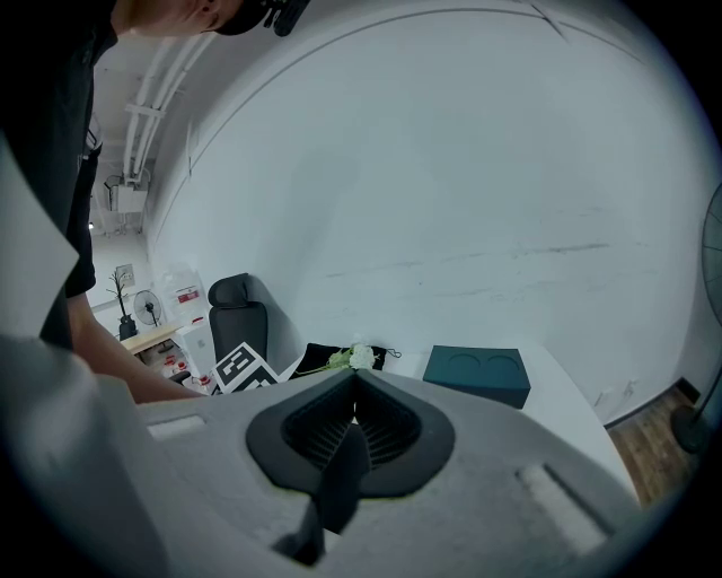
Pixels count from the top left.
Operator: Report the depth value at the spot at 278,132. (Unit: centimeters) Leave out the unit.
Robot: 58.3
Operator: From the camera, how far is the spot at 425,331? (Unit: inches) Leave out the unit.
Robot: 20.9
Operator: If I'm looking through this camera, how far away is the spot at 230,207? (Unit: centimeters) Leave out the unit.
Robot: 78.8
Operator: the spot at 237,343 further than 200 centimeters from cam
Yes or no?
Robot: no
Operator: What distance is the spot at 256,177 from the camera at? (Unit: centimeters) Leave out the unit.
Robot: 67.5
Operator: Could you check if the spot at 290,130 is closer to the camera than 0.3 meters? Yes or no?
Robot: no
